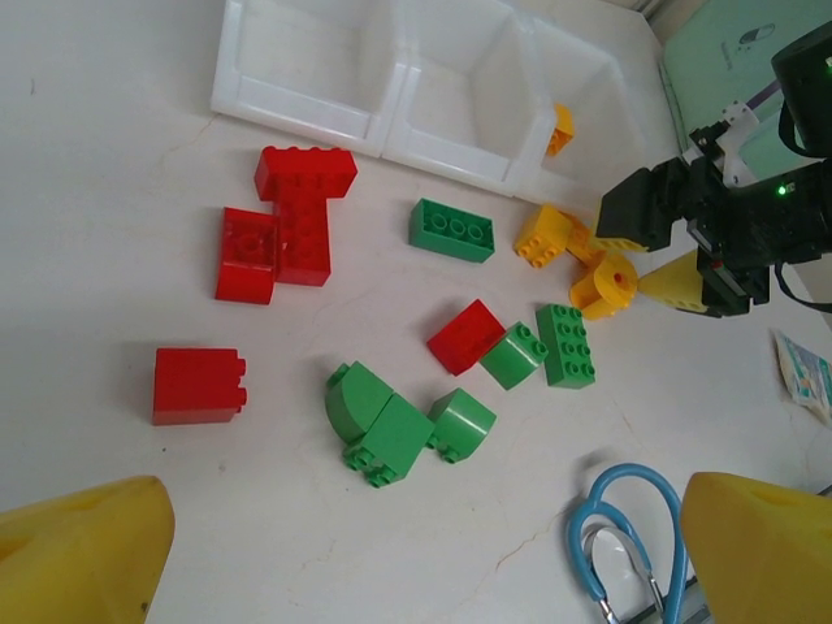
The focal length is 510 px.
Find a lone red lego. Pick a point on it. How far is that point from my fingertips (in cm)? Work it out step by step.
Where the fingertips would meet: pixel (425, 501), depth: about 9.4 cm
Lone red lego: pixel (199, 385), depth: about 25.1 cm
Forward = object depth - fingertip depth = 25.1 - 9.4 = 15.7 cm
Right of the fingertips: about -10.8 cm
Down from the fingertips: about 0.2 cm
Distance = sqrt(forward^2 + right^2 + down^2) = sqrt(15.7^2 + (-10.8)^2 + 0.2^2) = 19.1 cm
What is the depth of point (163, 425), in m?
0.263
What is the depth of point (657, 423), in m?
0.431
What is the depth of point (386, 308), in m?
0.356
